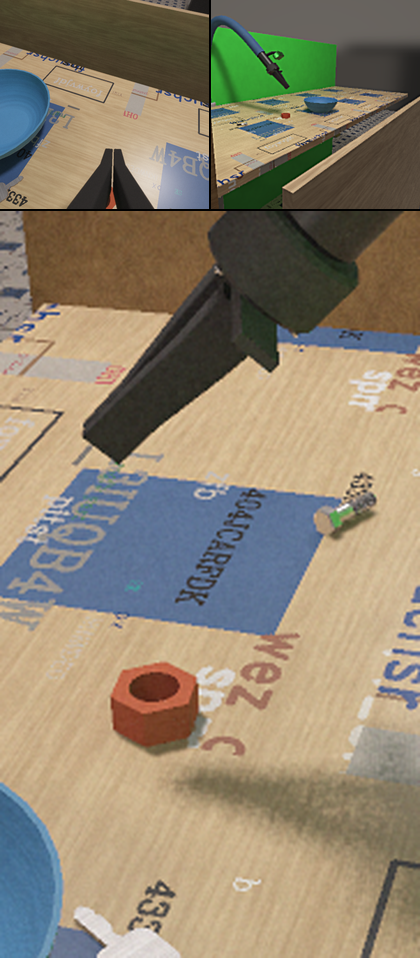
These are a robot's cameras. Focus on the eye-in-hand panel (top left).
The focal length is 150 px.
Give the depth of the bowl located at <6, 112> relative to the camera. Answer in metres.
Around 0.336 metres
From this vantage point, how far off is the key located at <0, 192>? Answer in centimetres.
Around 24.7 centimetres
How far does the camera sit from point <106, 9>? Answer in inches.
Around 20.5 inches
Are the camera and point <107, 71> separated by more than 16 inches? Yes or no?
Yes
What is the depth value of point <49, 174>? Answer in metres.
Around 0.267 metres
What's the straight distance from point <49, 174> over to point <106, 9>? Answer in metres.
Around 0.517 metres
